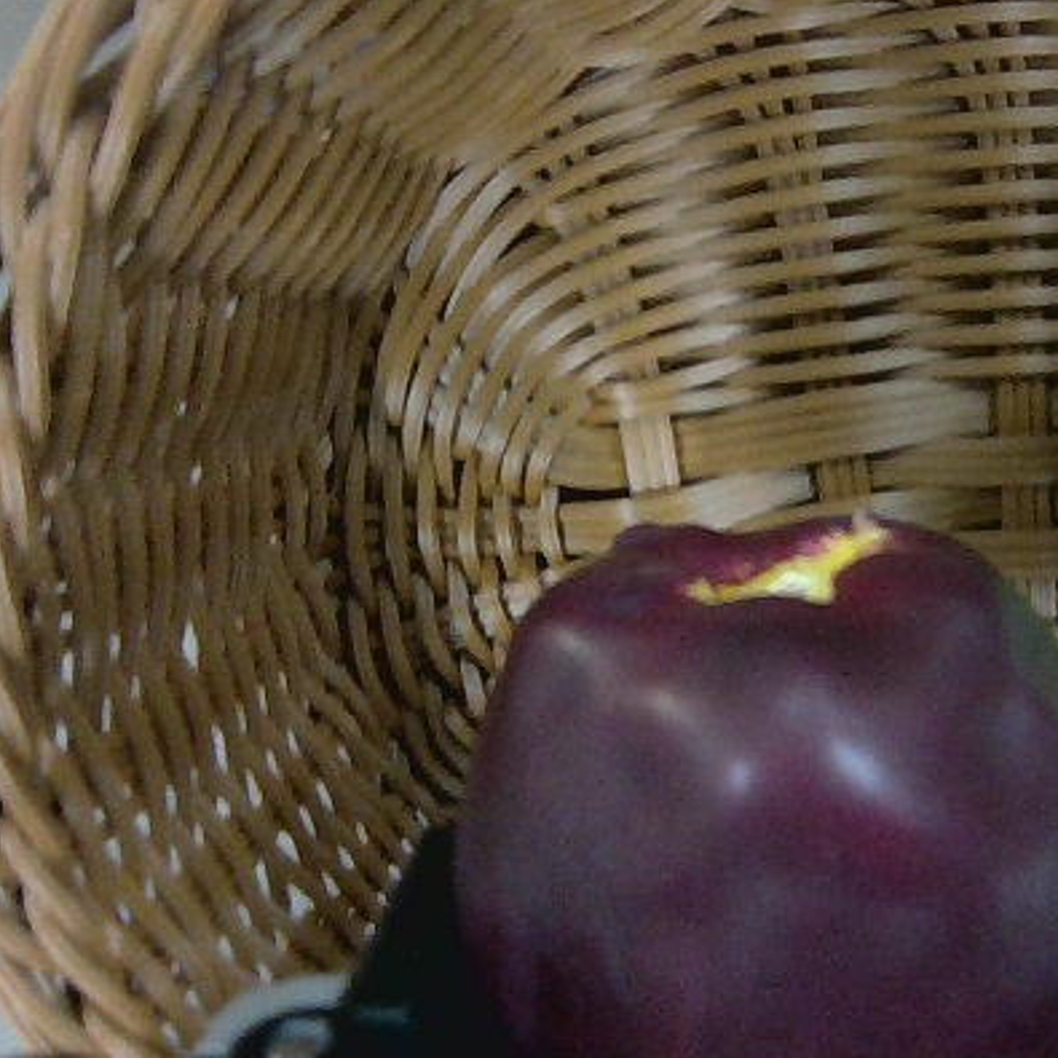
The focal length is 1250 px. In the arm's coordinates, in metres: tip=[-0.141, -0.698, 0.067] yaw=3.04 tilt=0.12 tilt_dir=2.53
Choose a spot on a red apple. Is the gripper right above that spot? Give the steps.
Red apple: at (804, 802)
Spot straight below the gripper: (743, 700)
Gap right in the picture: about -0.006 m, after correcting for the viewing angle (in raw pixels, the point is right of the landing spot)
Gap up in the picture: about 0.028 m, after correcting for the viewing angle (in raw pixels, the point is below the landing spot)
Picture right, in the arm's axes = (cos(yaw), sin(yaw)) = (cos(3.04), sin(3.04)) = (-0.995, 0.101)
Picture up, in the arm's axes = (-sin(yaw), cos(yaw)) = (-0.101, -0.995)
Move = gap right * picture right + gap up * picture up = -0.006 * (-0.995, 0.101) + 0.028 * (-0.101, -0.995) = (0.003, -0.028) m
New position = tip + move = (-0.141, -0.698) + (0.003, -0.028) = (-0.138, -0.726) m
Length of the move = sqrt(0.003^2 + (-0.028)^2) = 0.028 m
Lined up (within 0.02 m)? 0.028 >= 0.02, so no
